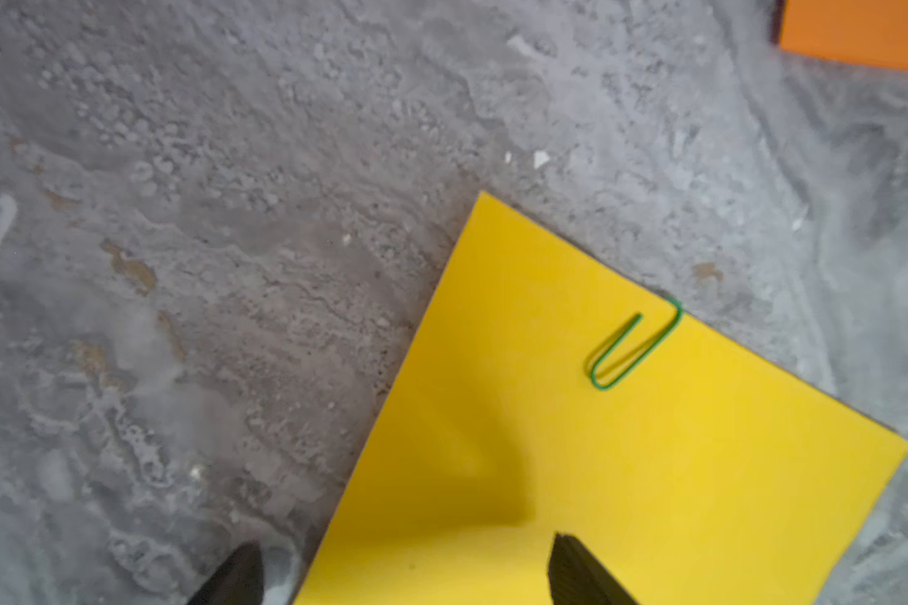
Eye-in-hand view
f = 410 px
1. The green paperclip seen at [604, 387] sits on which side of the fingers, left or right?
right
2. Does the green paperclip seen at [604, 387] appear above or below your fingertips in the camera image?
above
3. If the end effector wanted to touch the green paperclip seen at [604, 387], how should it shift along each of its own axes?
right by 0.048 m, then up by 0.029 m, then forward by 0.021 m
